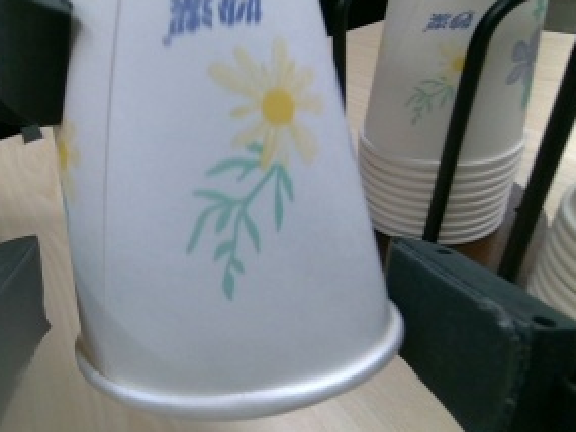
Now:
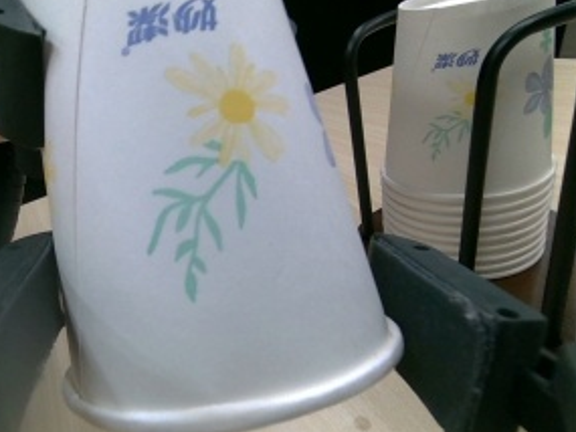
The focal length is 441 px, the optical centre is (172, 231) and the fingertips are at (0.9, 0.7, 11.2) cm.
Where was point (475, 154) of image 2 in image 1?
[456, 122]
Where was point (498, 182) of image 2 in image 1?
[472, 151]
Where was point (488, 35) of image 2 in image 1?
out of view
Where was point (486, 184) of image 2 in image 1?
[461, 153]
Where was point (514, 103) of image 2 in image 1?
[499, 72]
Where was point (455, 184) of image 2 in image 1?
[432, 151]
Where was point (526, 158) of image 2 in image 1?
[501, 128]
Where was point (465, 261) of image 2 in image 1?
[431, 226]
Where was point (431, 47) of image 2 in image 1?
[427, 5]
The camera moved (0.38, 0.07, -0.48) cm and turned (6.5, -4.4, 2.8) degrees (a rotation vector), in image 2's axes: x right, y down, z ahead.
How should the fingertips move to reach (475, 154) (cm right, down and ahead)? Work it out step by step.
Same point in image 1: (456, 122)
Lens distortion: small
Corrected for the turn = (456, 122) rotated by (-6.5, 4.4, -2.8) degrees = (494, 155)
Parallax in x = 494 - 475 = 19 px
Pixels from centre = 494 - 172 = 322 px
Depth = (focal length · move right - pixels from centre · move ahead) / parallax = (441 · 0.38 - 322 · (-0.48)) / 19 = (167.58 - (-154.56)) / 19 = 322.14 / 19 = 17.0 cm
Right of the camera = (x - centre x) · depth / focal length = (475 - 172) · 17.0 / 441 = 11.7 cm
Down from the camera = (y - centre y) · depth / focal length = (154 - 231) · 17.0 / 441 = -3.0 cm
From the fingertips = (right, down, depth) - fingertips = (11.7, -3.0, 17.0) - (0.9, 0.7, 11.2) = (10.8, -3.7, 5.8) cm
Between the fingers? no
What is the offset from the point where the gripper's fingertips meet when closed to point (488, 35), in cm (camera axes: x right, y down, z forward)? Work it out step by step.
Same point in image 1: out of view, so can't triangulate
Depth ≈ 16.5 cm
Right of the camera = (x - centre x) · depth / focal length = (488 - 172) · 16.5 / 441 = 11.8 cm
Down from the camera = (y - centre y) · depth / focal length = (35 - 231) · 16.5 / 441 = -7.3 cm
From the fingertips = (right, down, depth) - fingertips = (11.8, -7.3, 16.5) - (0.9, 0.7, 11.2) = (10.9, -8.0, 5.3) cm
Between the fingers? no
